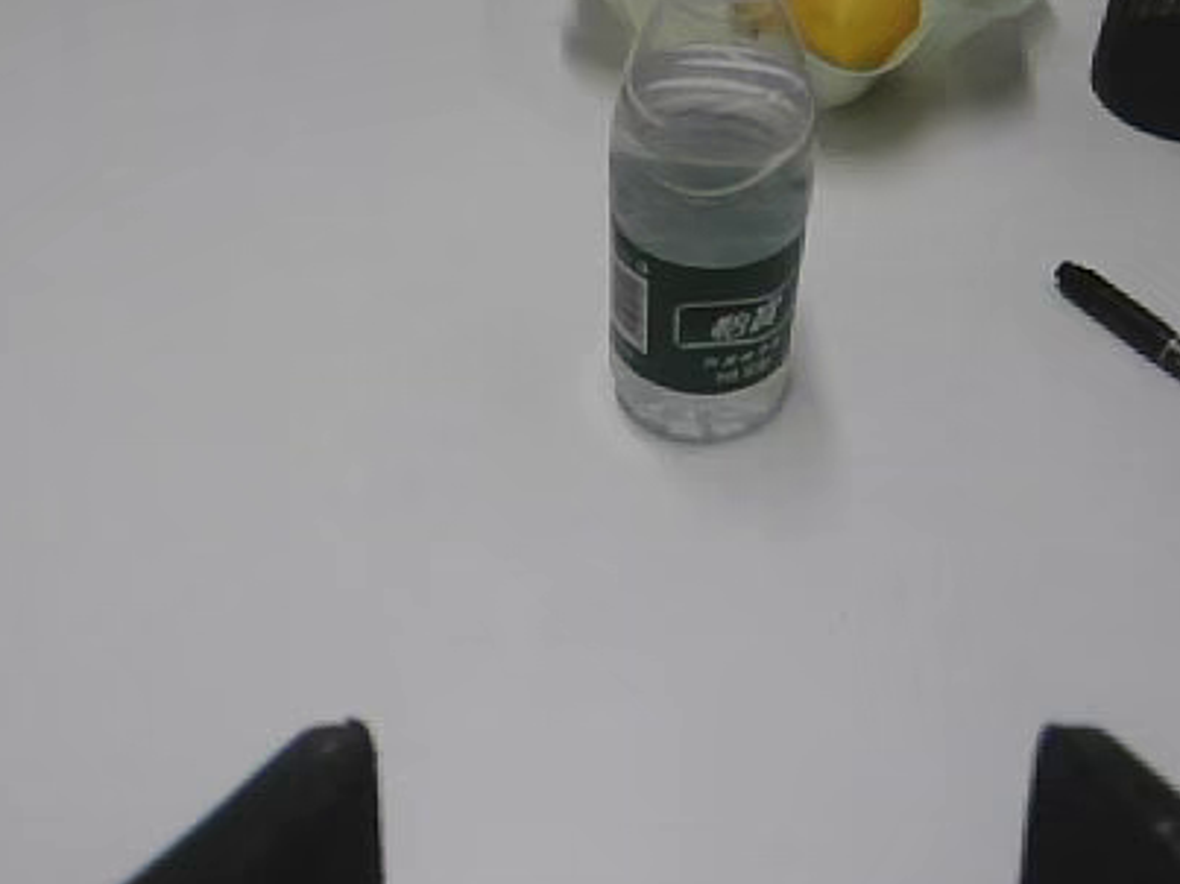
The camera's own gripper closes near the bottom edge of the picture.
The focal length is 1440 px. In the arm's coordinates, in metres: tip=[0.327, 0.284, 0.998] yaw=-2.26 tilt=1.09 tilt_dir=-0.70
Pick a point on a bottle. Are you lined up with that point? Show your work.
Bottle: pixel (712, 121)
Going straight down, the gripper lands: below the image
Gap right in the image ≈ 0.011 m
Gap up in the image ≈ 0.259 m
Image right, in the arm's axes = (cos(yaw), sin(yaw)) = (cos(-2.26), sin(-2.26)) = (-0.636, -0.772)
Image up, in the arm's axes = (-sin(yaw), cos(yaw)) = (0.772, -0.636)
Move = gap right × image right + gap up × image up = 0.011 × (-0.636, -0.772) + 0.259 × (0.772, -0.636) = (0.193, -0.173) m
New position = tip + move = (0.327, 0.284) + (0.193, -0.173) = (0.520, 0.111) m
Length of the move = √(0.193² + (-0.173)²) = 0.259 m
Lined up (within 0.02 m)? 0.259 ≥ 0.02, so no
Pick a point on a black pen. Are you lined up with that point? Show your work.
Black pen: pixel (1122, 317)
Going straight down, the gripper lands: below the image
Gap right in the image ≈ 0.158 m
Gap up in the image ≈ 0.309 m
Image right, in the arm's axes = (cos(yaw), sin(yaw)) = (cos(-2.26), sin(-2.26)) = (-0.636, -0.772)
Image up, in the arm's axes = (-sin(yaw), cos(yaw)) = (0.772, -0.636)
Move = gap right × image right + gap up × image up = 0.158 × (-0.636, -0.772) + 0.309 × (0.772, -0.636) = (0.138, -0.319) m
New position = tip + move = (0.327, 0.284) + (0.138, -0.319) = (0.465, -0.035) m
Length of the move = √(0.138² + (-0.319)²) = 0.348 m
Lined up (within 0.02 m)? 0.348 ≥ 0.02, so no
